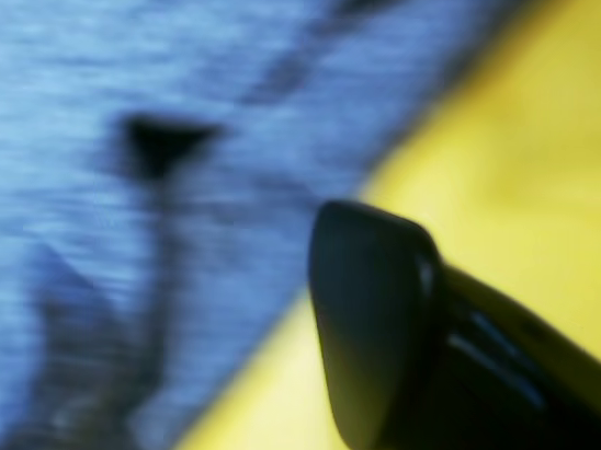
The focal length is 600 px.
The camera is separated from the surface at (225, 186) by 14.2 cm.
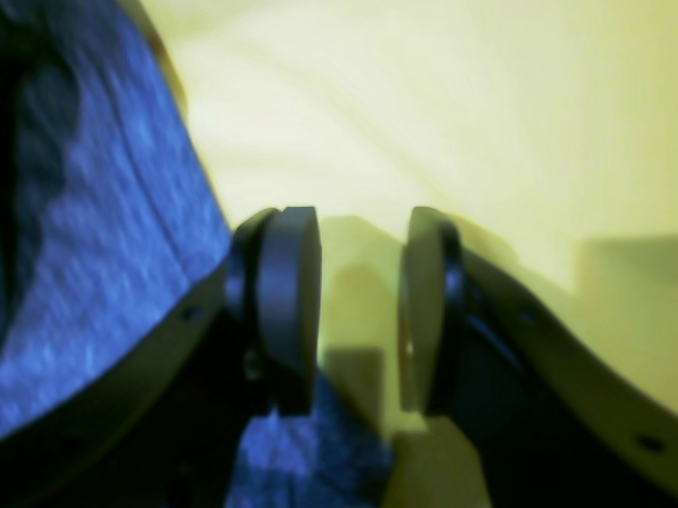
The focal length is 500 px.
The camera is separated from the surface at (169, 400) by 6.7 cm.
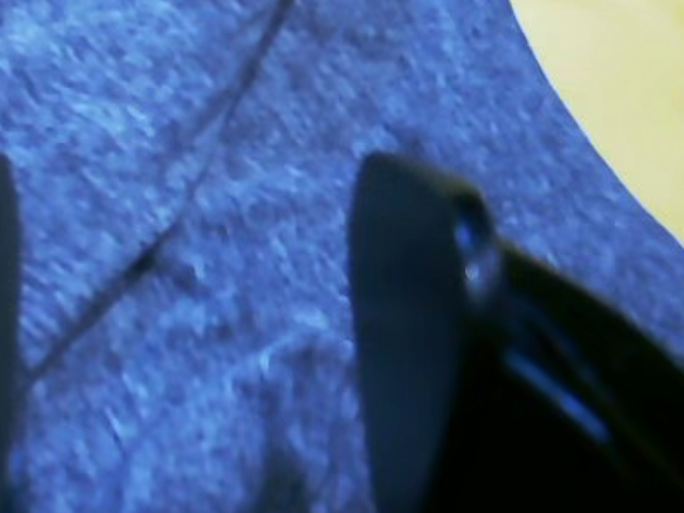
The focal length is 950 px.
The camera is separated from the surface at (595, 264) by 20.7 cm.
